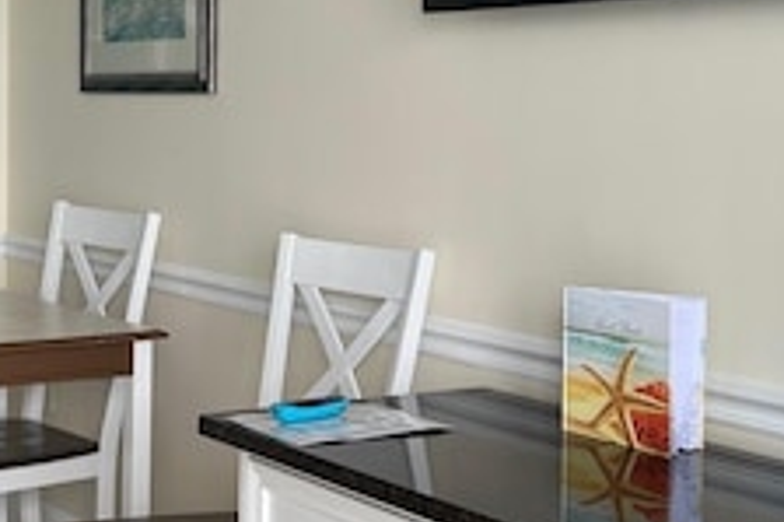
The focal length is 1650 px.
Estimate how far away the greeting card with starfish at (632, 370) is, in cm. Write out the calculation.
Edges: (632, 290), (633, 450)
Actual size ≈ 23.5 cm
Size in pixels = √((633 - 632)² + (450 - 290)²) = 160 px
Distance from the camera = focal length × actual size / size in pixels = 1650 × 23.5 / 160 = 242.3 cm
